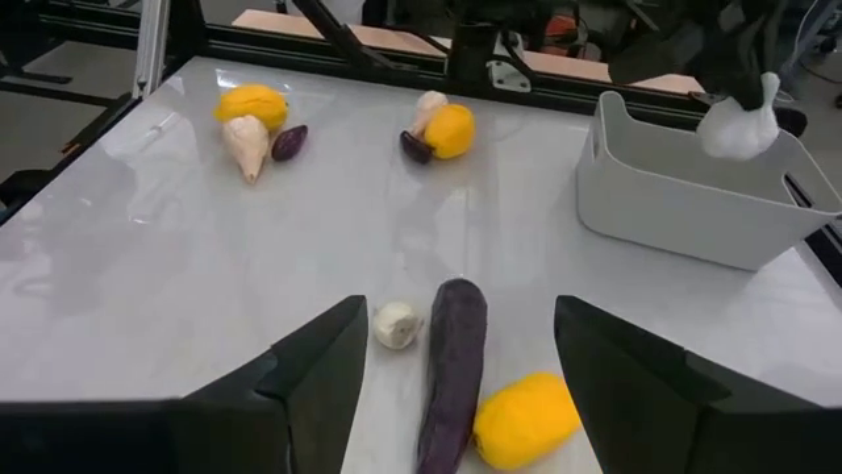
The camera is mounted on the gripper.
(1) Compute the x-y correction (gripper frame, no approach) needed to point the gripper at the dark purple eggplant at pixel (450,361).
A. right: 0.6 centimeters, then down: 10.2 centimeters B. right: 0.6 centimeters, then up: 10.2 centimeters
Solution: A. right: 0.6 centimeters, then down: 10.2 centimeters
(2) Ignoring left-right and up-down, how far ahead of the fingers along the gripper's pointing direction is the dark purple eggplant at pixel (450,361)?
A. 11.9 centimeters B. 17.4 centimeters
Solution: A. 11.9 centimeters
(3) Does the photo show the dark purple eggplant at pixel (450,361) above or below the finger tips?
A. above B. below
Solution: B. below
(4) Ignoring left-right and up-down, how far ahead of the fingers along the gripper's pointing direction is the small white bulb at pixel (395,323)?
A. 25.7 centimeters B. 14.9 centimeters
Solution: B. 14.9 centimeters
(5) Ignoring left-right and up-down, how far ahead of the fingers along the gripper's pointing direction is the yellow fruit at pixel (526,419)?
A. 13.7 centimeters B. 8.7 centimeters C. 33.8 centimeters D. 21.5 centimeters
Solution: B. 8.7 centimeters
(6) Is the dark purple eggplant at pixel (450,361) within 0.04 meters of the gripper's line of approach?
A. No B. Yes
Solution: A. No
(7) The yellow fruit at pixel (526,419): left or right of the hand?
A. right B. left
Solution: A. right
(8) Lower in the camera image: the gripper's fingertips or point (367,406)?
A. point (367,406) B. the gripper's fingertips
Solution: A. point (367,406)
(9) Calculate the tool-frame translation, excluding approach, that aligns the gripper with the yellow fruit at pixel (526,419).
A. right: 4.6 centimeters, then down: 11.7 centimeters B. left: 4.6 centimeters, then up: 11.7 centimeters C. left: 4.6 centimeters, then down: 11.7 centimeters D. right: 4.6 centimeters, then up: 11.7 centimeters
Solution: A. right: 4.6 centimeters, then down: 11.7 centimeters
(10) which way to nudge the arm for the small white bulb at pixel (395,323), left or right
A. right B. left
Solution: B. left
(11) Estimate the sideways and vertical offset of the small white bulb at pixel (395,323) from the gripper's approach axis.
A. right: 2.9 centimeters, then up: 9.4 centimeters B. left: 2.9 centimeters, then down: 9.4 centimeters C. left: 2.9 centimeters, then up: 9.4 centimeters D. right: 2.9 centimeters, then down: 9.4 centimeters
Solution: B. left: 2.9 centimeters, then down: 9.4 centimeters
